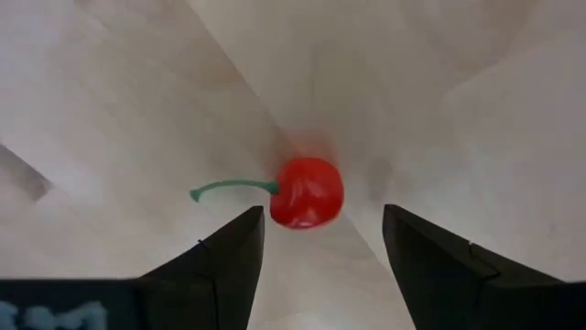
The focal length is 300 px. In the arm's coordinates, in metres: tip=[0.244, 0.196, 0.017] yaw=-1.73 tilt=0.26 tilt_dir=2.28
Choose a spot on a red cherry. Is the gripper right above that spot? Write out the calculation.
Red cherry: at (307, 192)
Where the gripper would land: (324, 218)
Error right in the picture: about -0.008 m
Error up in the picture: about 0.009 m
Picture right, in the arm's axes = (cos(yaw), sin(yaw)) = (cos(-1.73), sin(-1.73)) = (-0.159, -0.987)
Picture up, in the arm's axes = (-sin(yaw), cos(yaw)) = (0.987, -0.159)
Move = error right * picture right + error up * picture up = -0.008 * (-0.159, -0.987) + 0.009 * (0.987, -0.159) = (0.010, 0.006) m
Goal = tip + move = (0.244, 0.196) + (0.010, 0.006) = (0.254, 0.202) m
Length of the move = sqrt(0.010^2 + 0.006^2) = 0.012 m
Lined up (within 0.02 m)? 0.012 < 0.02, so yes
